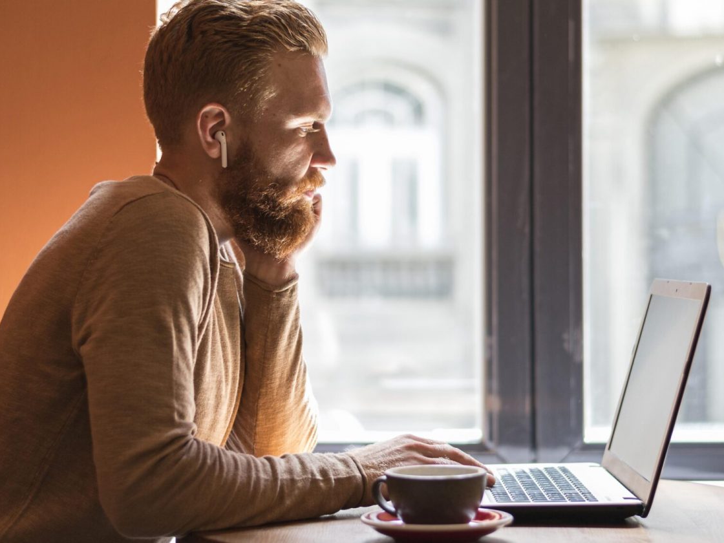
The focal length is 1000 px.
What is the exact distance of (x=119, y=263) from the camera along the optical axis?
42.0 inches

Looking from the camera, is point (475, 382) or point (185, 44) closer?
point (185, 44)

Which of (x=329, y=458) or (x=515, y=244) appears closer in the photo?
(x=329, y=458)

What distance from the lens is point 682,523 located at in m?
1.15

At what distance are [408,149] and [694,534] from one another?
51.3 inches

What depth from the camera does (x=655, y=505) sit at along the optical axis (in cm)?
126

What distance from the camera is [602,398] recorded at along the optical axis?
2229mm

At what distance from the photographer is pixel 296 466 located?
112cm

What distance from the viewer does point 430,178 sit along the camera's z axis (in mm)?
2244

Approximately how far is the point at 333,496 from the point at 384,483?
0.26 feet

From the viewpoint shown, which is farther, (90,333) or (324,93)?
(324,93)

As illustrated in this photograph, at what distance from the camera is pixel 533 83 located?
218 centimetres

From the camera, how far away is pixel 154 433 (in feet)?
3.29

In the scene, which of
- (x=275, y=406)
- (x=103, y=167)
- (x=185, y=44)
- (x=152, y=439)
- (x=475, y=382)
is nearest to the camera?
(x=152, y=439)

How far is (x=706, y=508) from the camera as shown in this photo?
124 centimetres

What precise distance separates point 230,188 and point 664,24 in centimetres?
131

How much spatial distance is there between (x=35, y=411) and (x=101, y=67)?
3.14ft

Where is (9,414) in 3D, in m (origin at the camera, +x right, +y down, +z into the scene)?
(-0.40, 0.16, 1.13)

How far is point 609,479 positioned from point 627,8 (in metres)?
1.29

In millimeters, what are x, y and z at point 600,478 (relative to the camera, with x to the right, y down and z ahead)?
(310, 269, 1317)

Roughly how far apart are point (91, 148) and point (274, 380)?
668 millimetres

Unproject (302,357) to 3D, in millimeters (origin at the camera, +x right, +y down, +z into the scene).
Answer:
(-94, 137, 1584)

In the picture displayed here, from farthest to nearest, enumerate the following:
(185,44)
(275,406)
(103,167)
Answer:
(103,167) → (275,406) → (185,44)
